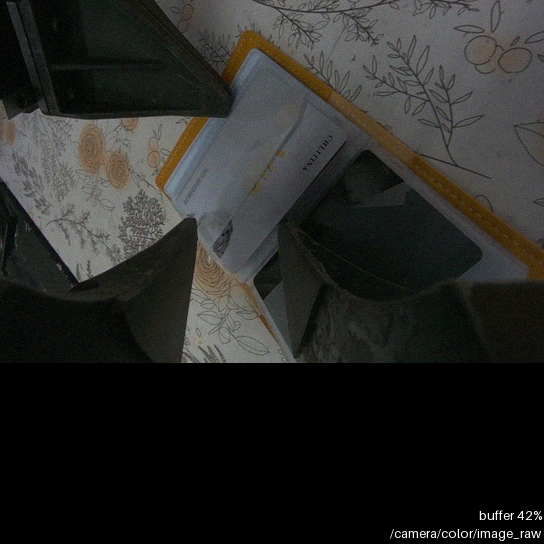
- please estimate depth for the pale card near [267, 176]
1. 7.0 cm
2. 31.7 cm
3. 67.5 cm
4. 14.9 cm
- 4
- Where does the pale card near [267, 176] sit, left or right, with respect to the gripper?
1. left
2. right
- 2
